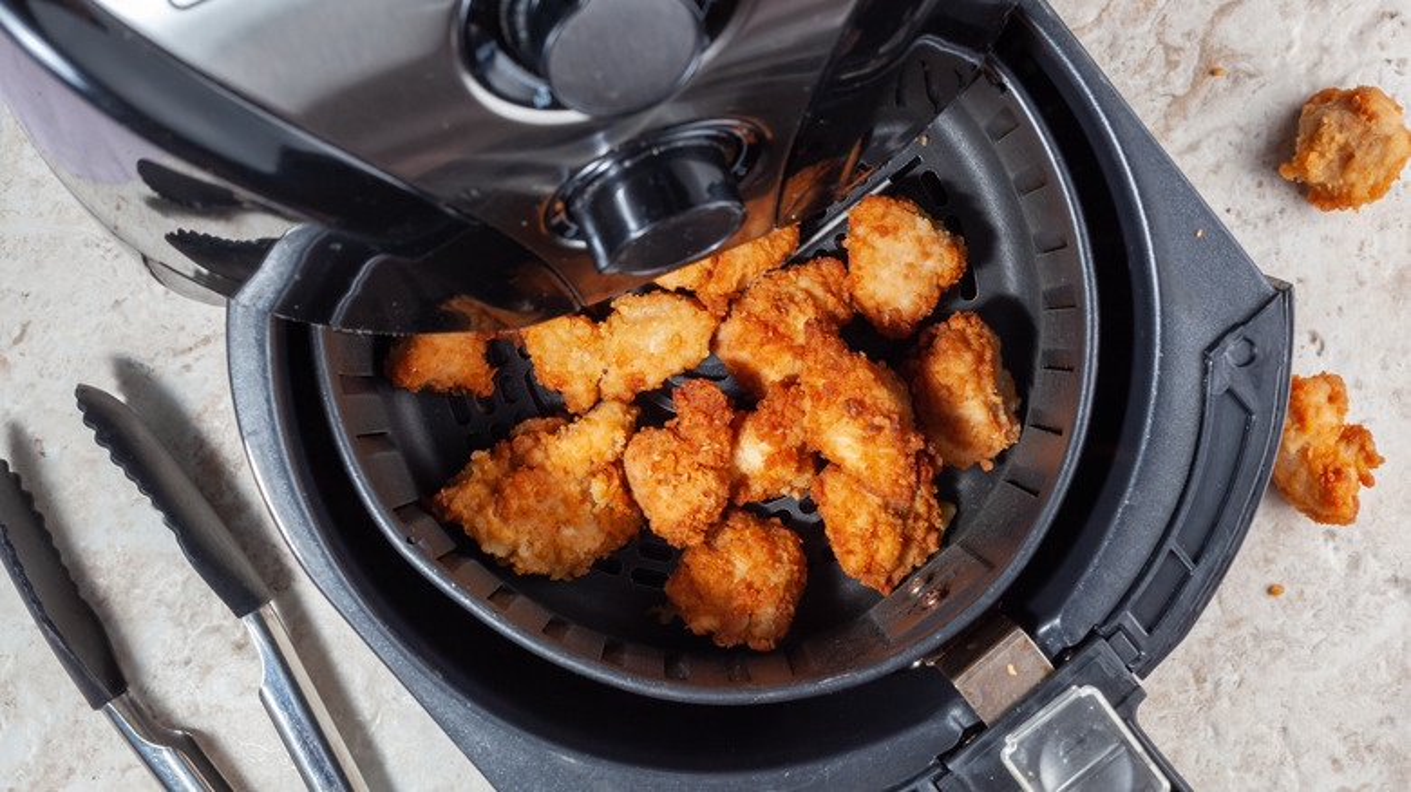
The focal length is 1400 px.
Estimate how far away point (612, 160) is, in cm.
28.9
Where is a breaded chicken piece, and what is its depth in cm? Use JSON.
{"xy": [549, 494], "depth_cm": 40.6}
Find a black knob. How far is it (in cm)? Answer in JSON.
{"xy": [657, 208], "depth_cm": 28.8}
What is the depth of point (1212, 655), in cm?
48.0
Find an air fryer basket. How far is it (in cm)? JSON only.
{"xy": [833, 613], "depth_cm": 43.7}
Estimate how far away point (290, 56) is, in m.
0.270
